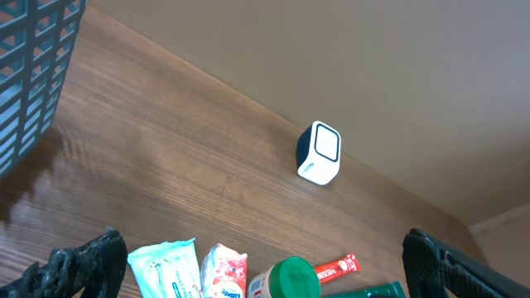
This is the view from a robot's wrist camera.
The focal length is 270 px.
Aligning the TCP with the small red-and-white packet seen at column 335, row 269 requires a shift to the right.
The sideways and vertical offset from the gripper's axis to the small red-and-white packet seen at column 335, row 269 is 126 mm to the right and 331 mm down.
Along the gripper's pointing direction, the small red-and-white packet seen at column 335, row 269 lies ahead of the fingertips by 265 mm.
